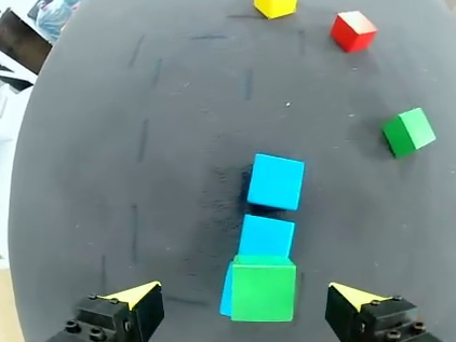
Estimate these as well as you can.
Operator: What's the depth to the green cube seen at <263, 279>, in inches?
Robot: 4.0
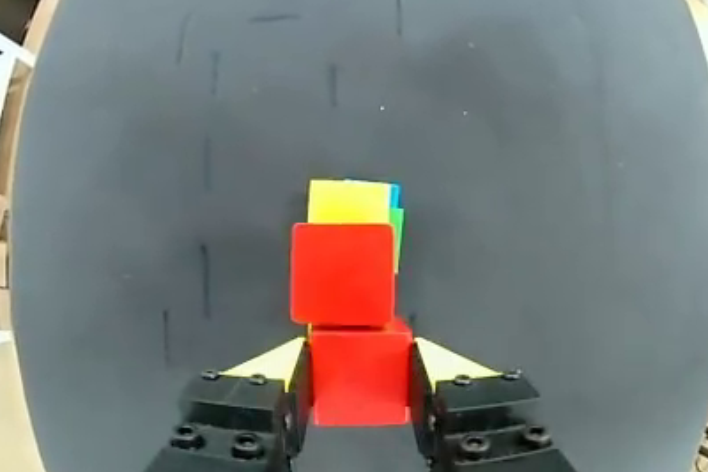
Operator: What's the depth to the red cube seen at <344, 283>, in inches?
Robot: 4.1
